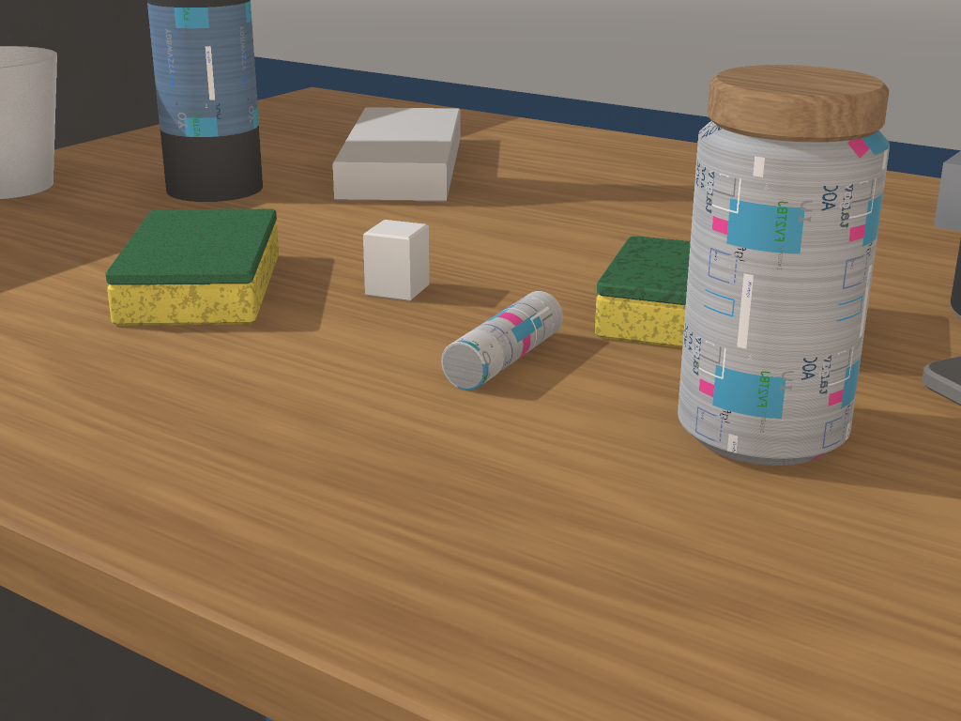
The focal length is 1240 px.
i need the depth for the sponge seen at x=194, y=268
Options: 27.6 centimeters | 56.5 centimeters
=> 56.5 centimeters
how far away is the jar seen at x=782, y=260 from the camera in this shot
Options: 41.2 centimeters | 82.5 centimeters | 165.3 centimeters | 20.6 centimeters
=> 41.2 centimeters
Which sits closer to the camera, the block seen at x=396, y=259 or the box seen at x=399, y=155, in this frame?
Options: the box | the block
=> the block
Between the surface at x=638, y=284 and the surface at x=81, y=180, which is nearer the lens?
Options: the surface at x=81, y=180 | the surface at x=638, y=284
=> the surface at x=638, y=284
